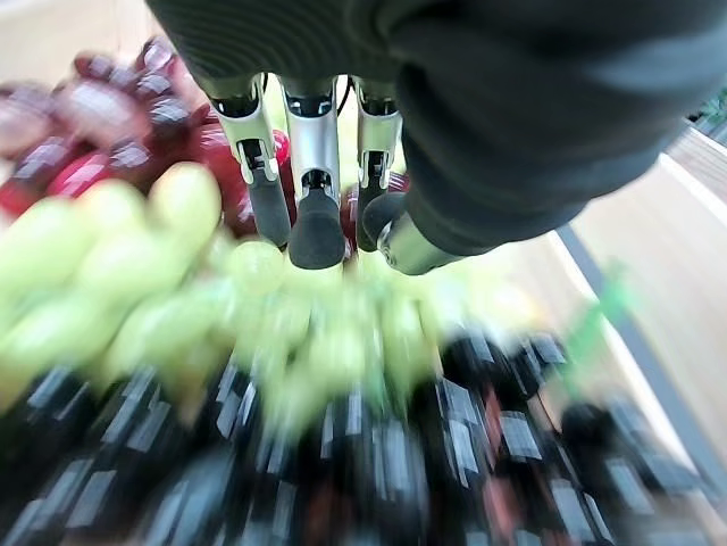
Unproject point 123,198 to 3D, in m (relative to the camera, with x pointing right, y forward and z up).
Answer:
(-0.091, 0.132, 0.035)

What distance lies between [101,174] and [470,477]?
17.5cm

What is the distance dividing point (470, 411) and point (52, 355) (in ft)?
0.406

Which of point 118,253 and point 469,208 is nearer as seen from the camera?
point 469,208

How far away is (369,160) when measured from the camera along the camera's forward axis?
126mm

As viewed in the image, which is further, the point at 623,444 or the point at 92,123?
the point at 92,123

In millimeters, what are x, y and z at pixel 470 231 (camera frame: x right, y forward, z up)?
(19, 67, 12)

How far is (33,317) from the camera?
10.4 cm

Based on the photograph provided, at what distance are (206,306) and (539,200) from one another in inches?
4.16

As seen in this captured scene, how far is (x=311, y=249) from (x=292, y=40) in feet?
0.222

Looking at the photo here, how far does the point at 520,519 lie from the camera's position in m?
0.093

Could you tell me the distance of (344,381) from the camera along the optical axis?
11.3 centimetres

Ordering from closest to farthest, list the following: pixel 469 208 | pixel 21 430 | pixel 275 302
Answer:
pixel 469 208, pixel 21 430, pixel 275 302

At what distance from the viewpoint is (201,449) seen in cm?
9.8

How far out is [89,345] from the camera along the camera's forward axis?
0.106 metres

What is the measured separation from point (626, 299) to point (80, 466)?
0.875 ft

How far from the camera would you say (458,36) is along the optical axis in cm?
4.6

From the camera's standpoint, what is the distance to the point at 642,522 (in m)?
0.093

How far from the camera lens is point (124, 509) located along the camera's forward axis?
0.281ft

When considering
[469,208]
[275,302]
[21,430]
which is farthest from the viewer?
[275,302]

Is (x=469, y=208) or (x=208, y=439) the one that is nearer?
(x=469, y=208)

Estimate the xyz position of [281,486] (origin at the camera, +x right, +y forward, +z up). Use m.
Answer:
(-0.024, 0.095, -0.051)

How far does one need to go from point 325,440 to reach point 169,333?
59 millimetres
